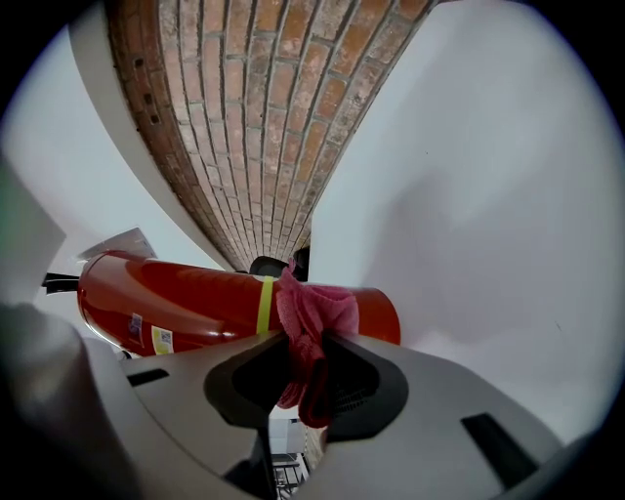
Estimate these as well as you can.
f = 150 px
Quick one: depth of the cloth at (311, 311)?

Approximately 0.098 meters

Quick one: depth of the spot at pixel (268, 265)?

Approximately 0.676 meters

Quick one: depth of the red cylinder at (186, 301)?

Approximately 0.119 meters

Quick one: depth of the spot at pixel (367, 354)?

Approximately 0.062 meters

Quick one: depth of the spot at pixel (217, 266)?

Approximately 1.363 meters

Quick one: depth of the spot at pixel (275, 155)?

Approximately 0.422 meters

